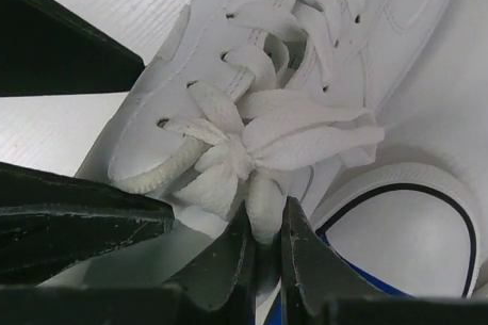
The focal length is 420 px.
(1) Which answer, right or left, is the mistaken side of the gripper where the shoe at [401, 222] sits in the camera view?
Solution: Left.
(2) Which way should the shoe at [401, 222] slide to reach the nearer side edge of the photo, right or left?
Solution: Right.
